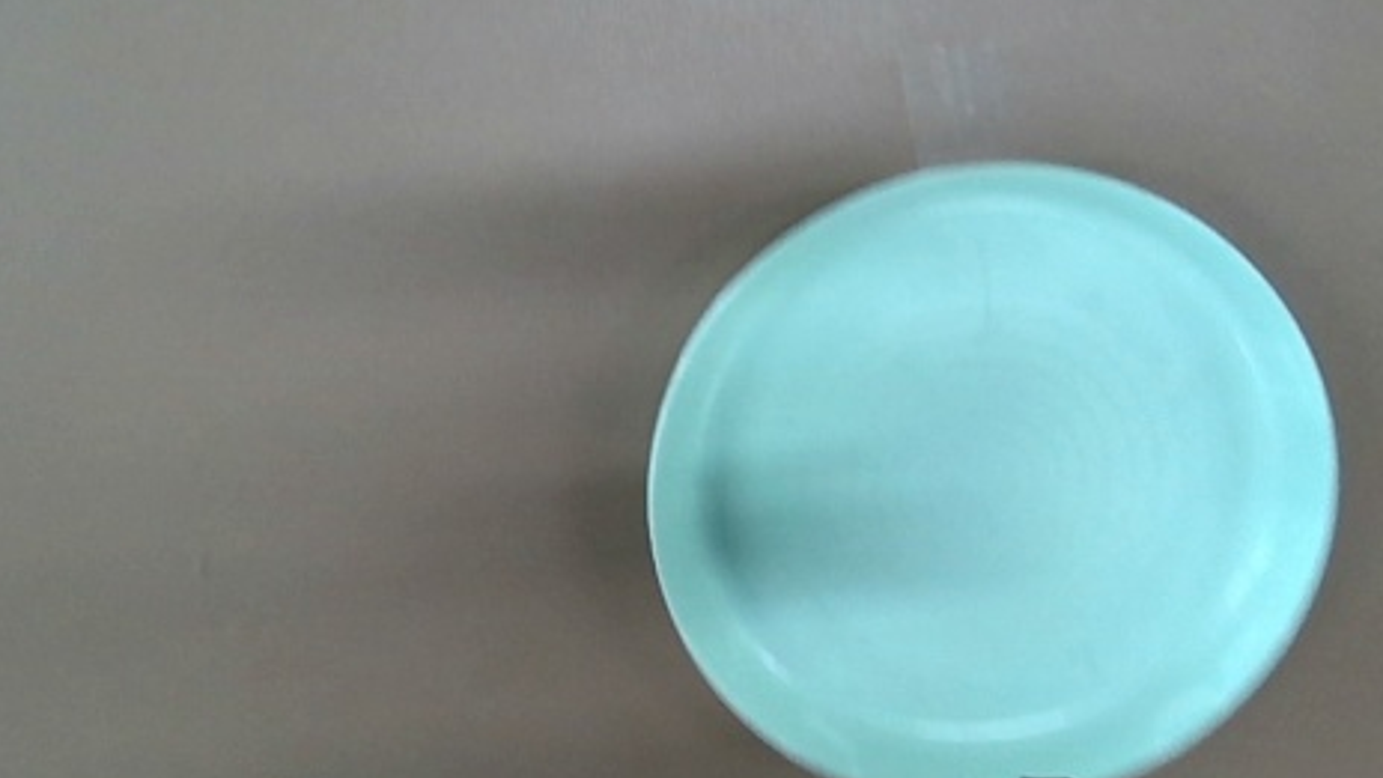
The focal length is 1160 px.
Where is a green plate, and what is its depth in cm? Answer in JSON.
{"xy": [994, 478], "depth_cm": 32.2}
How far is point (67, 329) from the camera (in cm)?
31.7
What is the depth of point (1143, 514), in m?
0.323
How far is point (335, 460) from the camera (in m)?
0.326
